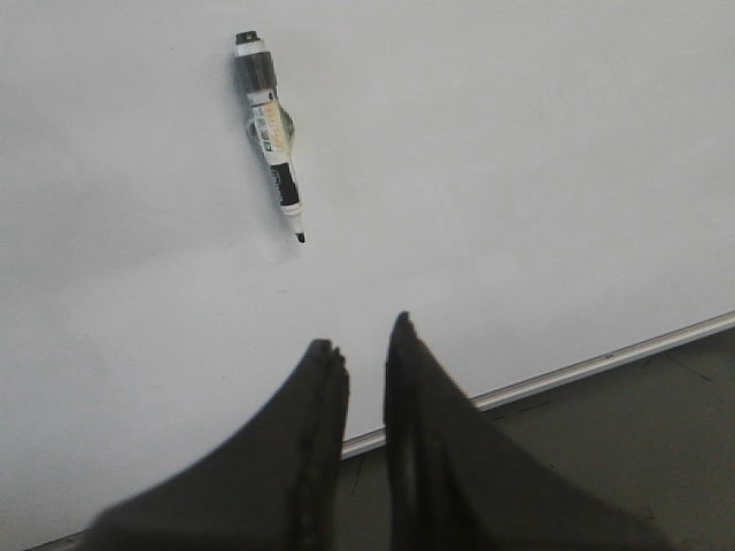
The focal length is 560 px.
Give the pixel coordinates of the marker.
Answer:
[271, 131]

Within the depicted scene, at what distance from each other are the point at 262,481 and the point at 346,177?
1.126 ft

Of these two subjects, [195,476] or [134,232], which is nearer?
[195,476]

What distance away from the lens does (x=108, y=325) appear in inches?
15.89

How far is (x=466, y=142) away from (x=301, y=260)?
148 millimetres

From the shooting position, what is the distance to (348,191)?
404mm

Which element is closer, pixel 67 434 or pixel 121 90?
pixel 121 90

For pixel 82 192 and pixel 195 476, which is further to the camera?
pixel 82 192

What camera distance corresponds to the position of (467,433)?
81 mm

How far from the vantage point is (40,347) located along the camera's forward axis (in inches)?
15.71

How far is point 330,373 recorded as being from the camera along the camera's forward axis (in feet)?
0.345

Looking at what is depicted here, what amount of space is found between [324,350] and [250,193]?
291 mm

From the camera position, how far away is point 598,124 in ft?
1.395

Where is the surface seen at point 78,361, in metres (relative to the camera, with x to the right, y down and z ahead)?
(-0.209, 0.080, 0.409)

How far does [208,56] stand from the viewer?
351 millimetres

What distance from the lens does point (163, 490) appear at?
0.064m

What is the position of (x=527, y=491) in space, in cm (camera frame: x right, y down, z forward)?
(1.8, 2.8, 6.6)

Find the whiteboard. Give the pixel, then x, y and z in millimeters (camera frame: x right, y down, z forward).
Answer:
[517, 173], at (113, -58, 427)

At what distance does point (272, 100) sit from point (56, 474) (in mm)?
336
